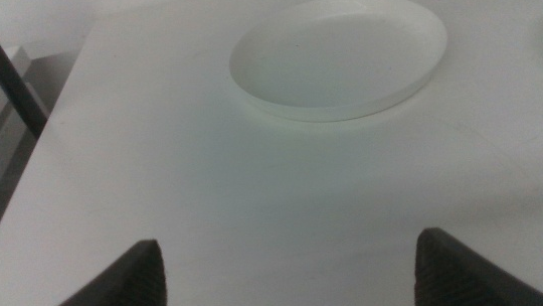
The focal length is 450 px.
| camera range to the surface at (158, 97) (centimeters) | 42 |
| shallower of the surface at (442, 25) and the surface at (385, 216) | surface at (385, 216) |
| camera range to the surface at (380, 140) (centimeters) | 32 |
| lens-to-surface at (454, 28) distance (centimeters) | 42 |
